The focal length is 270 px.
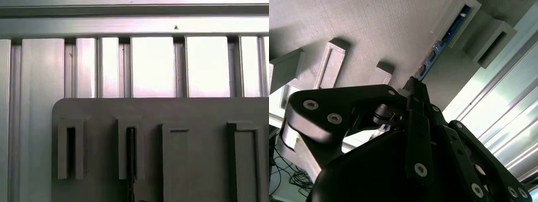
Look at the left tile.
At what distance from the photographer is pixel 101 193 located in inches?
7.01

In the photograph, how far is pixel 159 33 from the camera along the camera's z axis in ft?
0.633

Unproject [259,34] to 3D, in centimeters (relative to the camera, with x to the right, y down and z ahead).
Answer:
(9.0, -4.9, 20.2)

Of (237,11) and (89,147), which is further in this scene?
(237,11)

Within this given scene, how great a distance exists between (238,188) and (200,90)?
0.224 feet

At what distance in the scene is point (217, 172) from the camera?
0.614ft

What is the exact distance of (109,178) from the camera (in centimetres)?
17.9

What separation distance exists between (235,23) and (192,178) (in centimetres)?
11.4

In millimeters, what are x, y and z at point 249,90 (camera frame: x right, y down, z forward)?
(81, -8, 199)

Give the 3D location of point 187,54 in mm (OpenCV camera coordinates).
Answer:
(38, -33, 195)

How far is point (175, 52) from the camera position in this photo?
19.7 cm

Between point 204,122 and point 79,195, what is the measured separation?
0.097 m

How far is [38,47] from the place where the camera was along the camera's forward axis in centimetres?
18.3

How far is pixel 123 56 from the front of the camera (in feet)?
0.628

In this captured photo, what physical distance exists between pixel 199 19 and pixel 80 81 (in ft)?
0.319

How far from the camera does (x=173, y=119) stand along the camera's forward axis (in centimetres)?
18.5

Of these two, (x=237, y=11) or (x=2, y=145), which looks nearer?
(x=2, y=145)

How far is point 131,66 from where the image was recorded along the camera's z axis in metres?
0.190

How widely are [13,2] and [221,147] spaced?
0.178 metres

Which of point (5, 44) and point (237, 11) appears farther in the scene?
point (237, 11)

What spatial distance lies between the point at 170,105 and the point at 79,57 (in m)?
0.072
